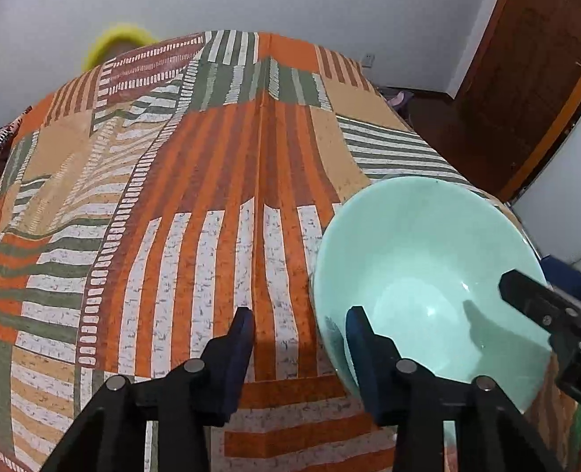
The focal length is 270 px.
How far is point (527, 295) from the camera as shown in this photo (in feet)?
0.31

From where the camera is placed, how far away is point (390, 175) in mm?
227

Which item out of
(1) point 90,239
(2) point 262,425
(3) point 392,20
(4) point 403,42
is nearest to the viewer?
(2) point 262,425

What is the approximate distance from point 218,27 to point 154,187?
1118 mm

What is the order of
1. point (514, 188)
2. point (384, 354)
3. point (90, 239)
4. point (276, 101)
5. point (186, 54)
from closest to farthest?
point (384, 354) → point (90, 239) → point (276, 101) → point (186, 54) → point (514, 188)

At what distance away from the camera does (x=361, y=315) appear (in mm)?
99

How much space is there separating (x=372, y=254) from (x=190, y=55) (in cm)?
42.5

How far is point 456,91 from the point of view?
1569 mm

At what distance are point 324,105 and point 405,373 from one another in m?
0.32

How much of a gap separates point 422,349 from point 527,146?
181.1 centimetres

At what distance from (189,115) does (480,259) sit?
0.32 metres

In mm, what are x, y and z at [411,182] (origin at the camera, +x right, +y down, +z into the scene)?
(68, -30, 141)

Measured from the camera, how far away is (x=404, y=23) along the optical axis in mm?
1095

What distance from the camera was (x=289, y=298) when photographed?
14.0 cm

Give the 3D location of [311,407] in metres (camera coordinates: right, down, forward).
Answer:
(0.009, 0.083, 0.113)

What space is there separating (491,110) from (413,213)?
6.346 feet

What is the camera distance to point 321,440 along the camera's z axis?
105 millimetres

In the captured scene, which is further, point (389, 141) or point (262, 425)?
point (389, 141)

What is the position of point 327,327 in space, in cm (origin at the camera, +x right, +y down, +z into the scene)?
(1.3, 3.4, 9.6)

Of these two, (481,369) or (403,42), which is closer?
(481,369)

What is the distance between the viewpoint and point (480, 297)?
14.0 centimetres

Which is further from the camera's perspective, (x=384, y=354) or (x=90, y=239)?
(x=90, y=239)

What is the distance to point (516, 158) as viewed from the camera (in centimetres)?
120.3
